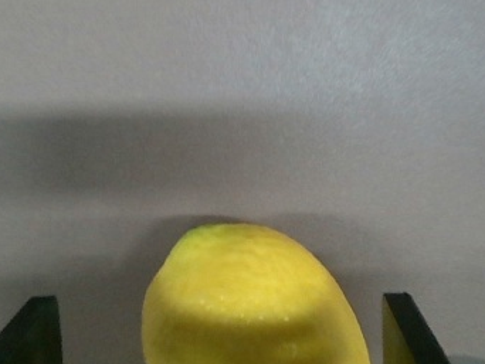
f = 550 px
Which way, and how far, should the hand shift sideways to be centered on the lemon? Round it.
Right 1 cm
